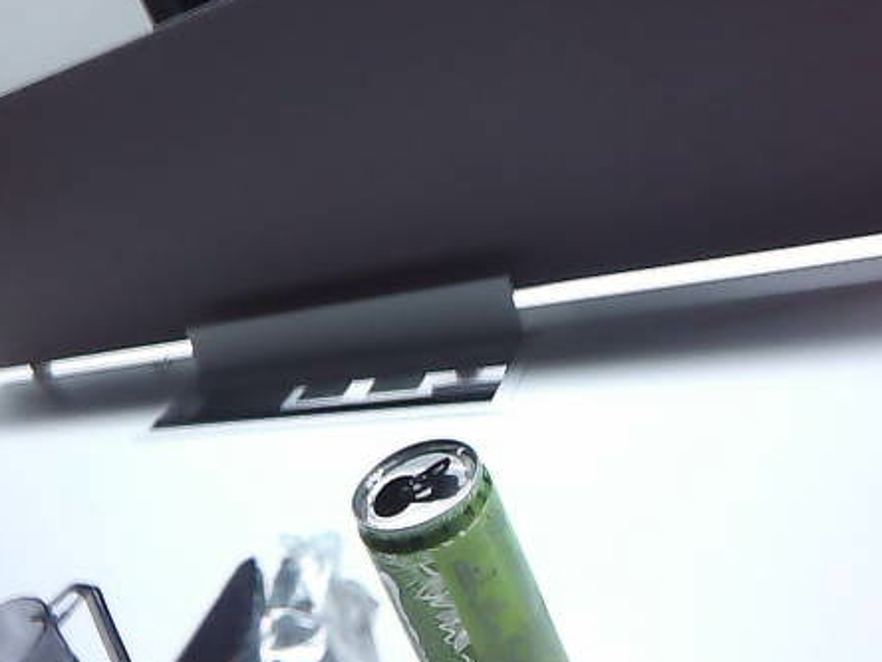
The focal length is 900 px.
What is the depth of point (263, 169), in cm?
81.1
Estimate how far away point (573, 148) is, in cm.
67.7
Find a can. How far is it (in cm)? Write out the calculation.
Position in the image: (473, 575)
Edges: (399, 610), (522, 556)
Apparent span = √((522 - 399)² + (610 - 556)²) = 134 px
Physical span ≈ 5.2 cm
Distance from the camera = focal length × physical span / apparent span = 900 × 5.2 / 134 = 34.9 cm
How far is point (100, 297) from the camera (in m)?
0.993
